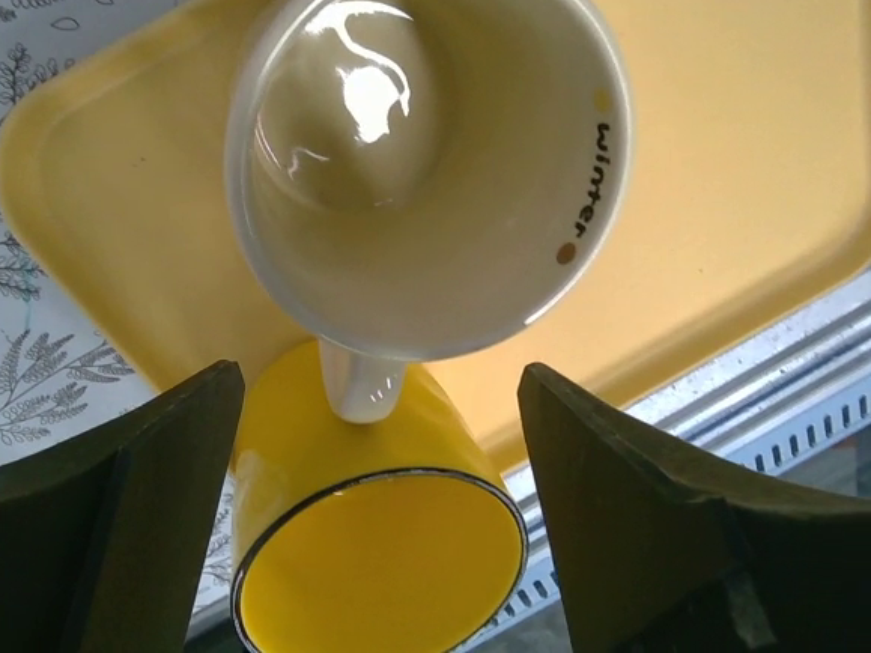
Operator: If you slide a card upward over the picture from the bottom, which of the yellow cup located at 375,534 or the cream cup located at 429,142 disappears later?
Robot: the cream cup
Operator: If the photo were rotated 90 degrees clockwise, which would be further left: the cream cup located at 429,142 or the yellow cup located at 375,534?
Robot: the yellow cup
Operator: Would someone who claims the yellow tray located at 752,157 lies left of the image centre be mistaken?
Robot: yes
